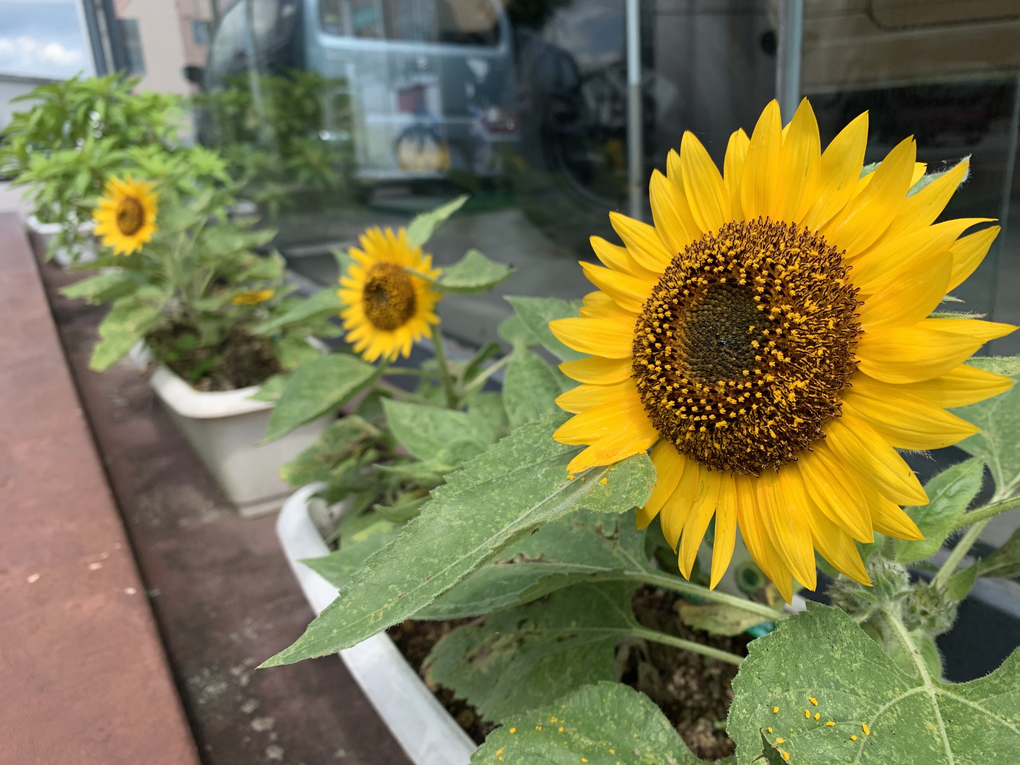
How far back from the lens is the green sunflower leaf @ (471, 530)? Use inches. A rough figure will do. Answer: 9 in
Estimate the camera's range to the sunflower petal @ (905, 416). Use inches. A rough figure will do. Answer: 9 in
Work out how far the surface at (800, 289) is from the camera's viewpoint. Use inches. A rough figure will do. Answer: 9 in
